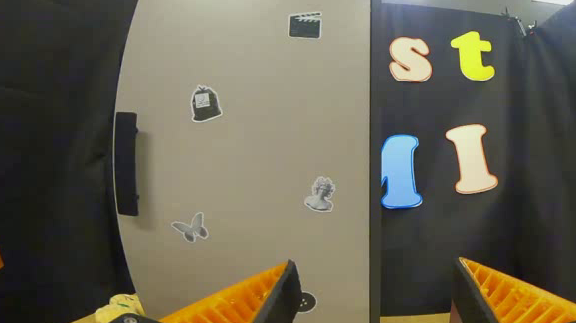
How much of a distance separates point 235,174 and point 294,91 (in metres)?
0.139

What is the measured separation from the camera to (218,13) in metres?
0.367

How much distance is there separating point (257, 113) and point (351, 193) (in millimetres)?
167

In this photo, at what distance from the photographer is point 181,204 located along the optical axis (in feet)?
1.298

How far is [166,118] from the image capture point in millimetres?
381

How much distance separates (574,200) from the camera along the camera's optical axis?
0.731 meters

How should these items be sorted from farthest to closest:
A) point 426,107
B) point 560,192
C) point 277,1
1. point 426,107
2. point 560,192
3. point 277,1

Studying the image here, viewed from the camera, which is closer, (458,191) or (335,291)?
(335,291)

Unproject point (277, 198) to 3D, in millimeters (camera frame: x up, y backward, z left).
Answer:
(-53, -406, 15)

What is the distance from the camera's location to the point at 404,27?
3.933 ft

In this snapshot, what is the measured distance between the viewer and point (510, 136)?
1006 mm

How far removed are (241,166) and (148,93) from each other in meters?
0.157

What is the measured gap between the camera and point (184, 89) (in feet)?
1.244

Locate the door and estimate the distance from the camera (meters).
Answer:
(252, 145), 0.397 meters

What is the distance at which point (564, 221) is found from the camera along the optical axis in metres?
0.753

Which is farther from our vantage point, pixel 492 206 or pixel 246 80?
pixel 492 206

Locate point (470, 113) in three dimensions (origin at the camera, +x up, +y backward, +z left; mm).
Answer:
(199, -1065, -692)

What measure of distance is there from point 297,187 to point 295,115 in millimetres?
102
